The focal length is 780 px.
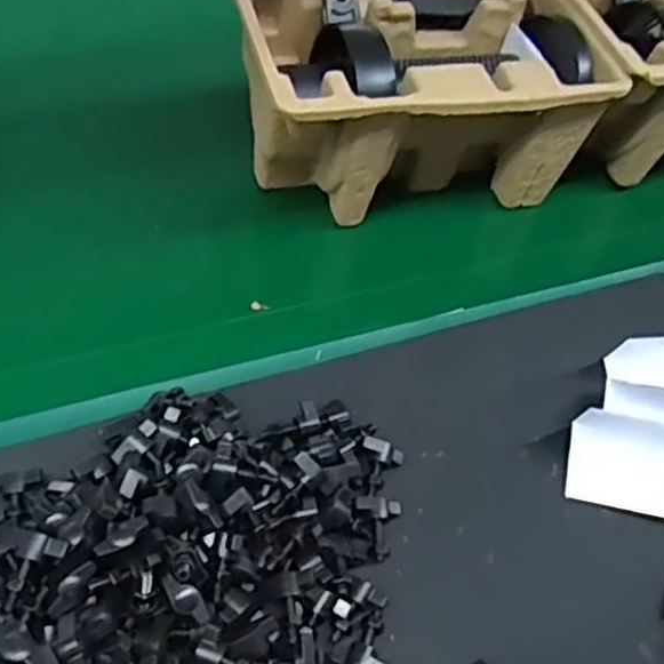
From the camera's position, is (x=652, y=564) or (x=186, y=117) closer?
(x=652, y=564)

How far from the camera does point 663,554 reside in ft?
1.357

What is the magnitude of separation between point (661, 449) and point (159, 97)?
80.0cm

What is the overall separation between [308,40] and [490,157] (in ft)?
0.489

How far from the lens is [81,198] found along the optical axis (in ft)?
3.418

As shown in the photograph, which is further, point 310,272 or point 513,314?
point 310,272

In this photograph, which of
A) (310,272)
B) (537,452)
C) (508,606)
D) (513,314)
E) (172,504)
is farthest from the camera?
(310,272)

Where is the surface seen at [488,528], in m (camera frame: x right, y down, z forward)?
(0.081, 0.102, 0.405)

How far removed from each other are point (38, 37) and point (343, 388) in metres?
0.751

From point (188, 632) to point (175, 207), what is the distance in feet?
2.633

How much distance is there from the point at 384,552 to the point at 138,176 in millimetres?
785

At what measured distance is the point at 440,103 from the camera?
1.487 ft

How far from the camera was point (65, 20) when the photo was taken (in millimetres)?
961

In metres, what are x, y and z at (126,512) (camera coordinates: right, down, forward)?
(-0.090, 0.079, 0.336)

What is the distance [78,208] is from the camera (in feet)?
3.435

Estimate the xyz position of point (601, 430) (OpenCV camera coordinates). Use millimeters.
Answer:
(151, 56, 448)

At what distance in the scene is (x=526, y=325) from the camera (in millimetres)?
486

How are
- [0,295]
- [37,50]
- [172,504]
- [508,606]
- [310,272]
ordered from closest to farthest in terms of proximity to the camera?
[172,504], [508,606], [310,272], [37,50], [0,295]

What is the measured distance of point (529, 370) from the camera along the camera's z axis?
47.4 centimetres

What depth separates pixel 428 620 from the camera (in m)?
0.370

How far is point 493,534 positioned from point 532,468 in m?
0.052

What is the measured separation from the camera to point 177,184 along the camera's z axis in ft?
3.451

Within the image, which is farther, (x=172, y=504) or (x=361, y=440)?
(x=361, y=440)
